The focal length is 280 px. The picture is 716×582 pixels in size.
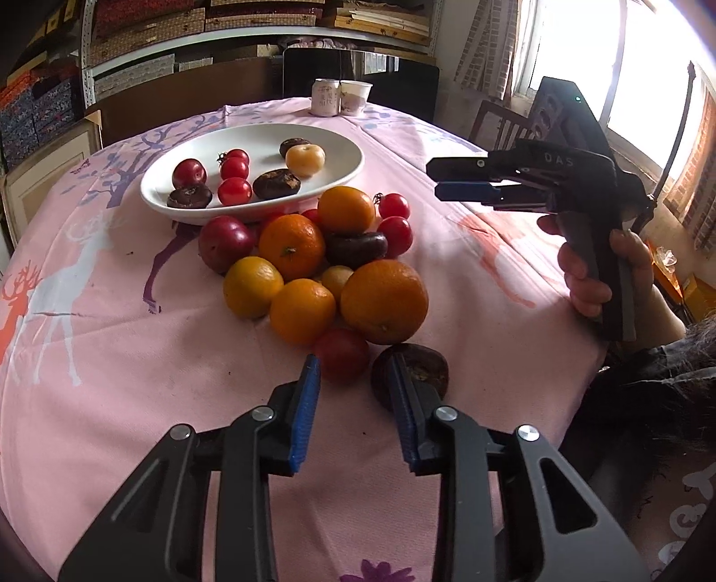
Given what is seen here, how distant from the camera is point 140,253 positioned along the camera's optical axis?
19.2 centimetres

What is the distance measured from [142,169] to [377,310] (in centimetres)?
44.1

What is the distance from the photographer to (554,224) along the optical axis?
17.9cm

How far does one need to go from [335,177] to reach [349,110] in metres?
0.384

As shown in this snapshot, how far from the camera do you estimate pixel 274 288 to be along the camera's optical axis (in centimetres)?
15.3

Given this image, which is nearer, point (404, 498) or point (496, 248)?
point (404, 498)

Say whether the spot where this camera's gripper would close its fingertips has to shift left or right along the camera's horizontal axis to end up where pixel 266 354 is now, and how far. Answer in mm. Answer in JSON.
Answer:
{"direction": "left", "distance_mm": 51}

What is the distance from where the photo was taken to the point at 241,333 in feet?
0.518

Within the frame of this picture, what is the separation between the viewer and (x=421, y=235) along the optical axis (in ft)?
0.798

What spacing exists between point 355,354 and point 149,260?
0.633ft

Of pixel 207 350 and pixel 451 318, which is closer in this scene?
pixel 207 350

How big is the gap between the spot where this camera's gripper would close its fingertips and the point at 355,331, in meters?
0.018

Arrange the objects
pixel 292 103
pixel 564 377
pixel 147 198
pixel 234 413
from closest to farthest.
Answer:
pixel 234 413
pixel 564 377
pixel 147 198
pixel 292 103

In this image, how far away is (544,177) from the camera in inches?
5.27

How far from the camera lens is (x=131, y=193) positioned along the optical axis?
25.8cm

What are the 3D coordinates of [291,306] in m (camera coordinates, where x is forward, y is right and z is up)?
(0.142, -0.033, -0.006)

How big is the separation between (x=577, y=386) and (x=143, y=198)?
1.283 ft

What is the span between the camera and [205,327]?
0.512 feet

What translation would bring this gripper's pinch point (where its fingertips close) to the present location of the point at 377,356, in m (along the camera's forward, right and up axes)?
(0.019, 0.013, 0.001)

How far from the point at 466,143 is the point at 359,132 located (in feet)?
0.734

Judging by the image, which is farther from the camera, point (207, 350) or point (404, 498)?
point (207, 350)

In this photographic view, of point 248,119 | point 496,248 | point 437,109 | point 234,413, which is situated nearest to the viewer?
point 234,413

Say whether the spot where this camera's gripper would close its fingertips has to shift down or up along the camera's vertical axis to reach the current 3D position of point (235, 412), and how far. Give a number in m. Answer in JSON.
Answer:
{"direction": "down", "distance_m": 0.027}

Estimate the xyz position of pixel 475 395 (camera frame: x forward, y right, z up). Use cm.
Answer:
(13.8, 6.9, -5.7)

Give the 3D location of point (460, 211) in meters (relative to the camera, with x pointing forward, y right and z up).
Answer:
(0.286, 0.121, 0.095)

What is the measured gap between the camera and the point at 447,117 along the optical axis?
139.4cm

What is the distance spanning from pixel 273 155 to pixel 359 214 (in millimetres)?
223
